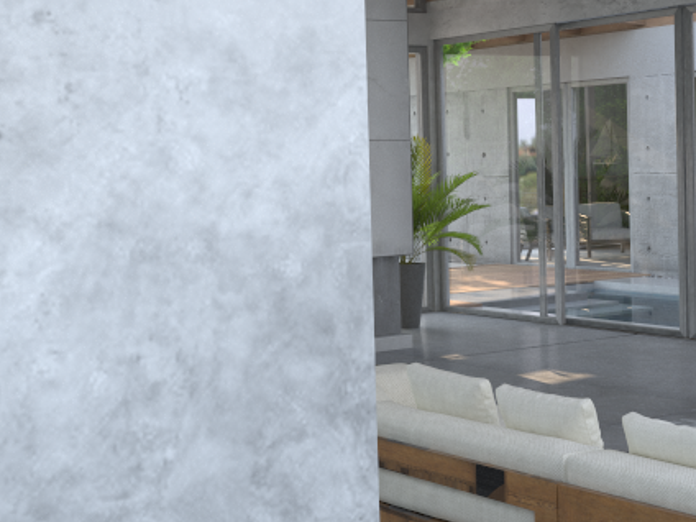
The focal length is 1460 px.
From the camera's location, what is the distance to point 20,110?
160 cm

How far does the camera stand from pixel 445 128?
14.5 m

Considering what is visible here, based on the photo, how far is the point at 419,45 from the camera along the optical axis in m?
14.5

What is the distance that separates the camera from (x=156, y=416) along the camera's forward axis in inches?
67.1

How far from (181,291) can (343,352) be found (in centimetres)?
24

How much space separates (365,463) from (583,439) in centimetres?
359

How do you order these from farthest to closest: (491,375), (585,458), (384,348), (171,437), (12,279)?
(384,348), (491,375), (585,458), (171,437), (12,279)

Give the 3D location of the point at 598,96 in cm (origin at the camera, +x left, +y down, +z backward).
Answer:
(-221, -145, -1281)

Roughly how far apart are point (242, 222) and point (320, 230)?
0.11 meters

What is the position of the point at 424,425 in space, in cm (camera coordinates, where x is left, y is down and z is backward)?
(-30, 66, -581)

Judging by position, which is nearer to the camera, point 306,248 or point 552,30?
point 306,248

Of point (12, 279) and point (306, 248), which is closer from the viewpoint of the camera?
point (12, 279)

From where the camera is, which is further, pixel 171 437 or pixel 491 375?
pixel 491 375

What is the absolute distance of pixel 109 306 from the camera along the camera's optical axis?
1.67 metres

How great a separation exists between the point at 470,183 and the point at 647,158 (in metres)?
2.34

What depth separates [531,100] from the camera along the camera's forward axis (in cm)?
1343

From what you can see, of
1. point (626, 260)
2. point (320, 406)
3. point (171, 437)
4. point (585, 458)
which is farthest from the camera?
point (626, 260)

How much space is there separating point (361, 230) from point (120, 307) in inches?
13.6

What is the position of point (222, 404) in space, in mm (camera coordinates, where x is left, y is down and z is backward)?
(151, 172, -1753)

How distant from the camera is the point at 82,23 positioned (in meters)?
1.63

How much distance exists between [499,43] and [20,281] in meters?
12.5

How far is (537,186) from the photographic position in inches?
529

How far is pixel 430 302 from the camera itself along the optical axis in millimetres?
14736
